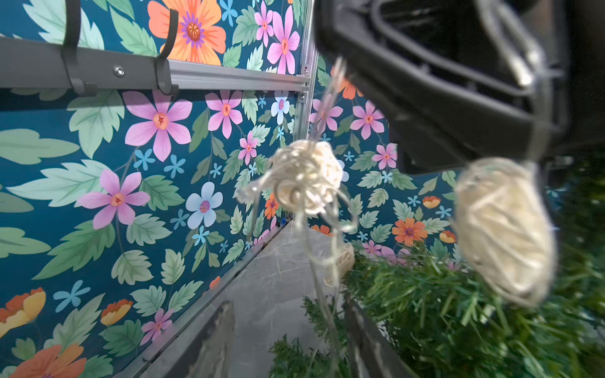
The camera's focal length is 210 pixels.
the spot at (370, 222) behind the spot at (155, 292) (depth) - 286 mm
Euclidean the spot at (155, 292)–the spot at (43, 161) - 243 mm
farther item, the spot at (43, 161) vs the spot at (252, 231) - The spot at (252, 231)
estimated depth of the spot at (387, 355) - 68 mm
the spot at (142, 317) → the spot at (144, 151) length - 259 mm
